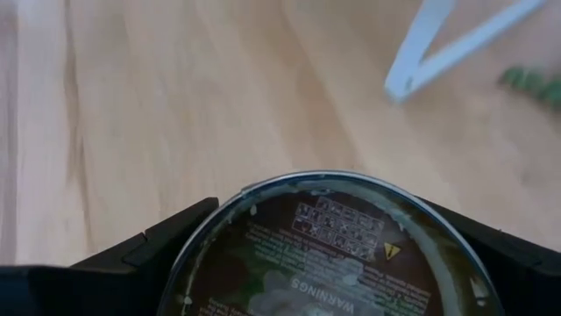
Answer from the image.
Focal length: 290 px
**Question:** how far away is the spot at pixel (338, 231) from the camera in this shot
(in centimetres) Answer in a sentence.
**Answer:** The depth of the spot at pixel (338, 231) is 7.9 cm.

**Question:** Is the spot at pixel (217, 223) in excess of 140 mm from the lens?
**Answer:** no

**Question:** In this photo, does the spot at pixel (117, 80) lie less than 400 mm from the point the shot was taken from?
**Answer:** yes

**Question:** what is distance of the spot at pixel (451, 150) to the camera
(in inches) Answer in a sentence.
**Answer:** The spot at pixel (451, 150) lies at roughly 7.9 in from the camera.

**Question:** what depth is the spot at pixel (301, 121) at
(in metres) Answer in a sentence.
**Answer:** The spot at pixel (301, 121) is at a depth of 0.212 m.

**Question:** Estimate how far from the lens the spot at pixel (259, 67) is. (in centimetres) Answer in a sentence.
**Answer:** The range from the camera to the spot at pixel (259, 67) is 23.3 cm.

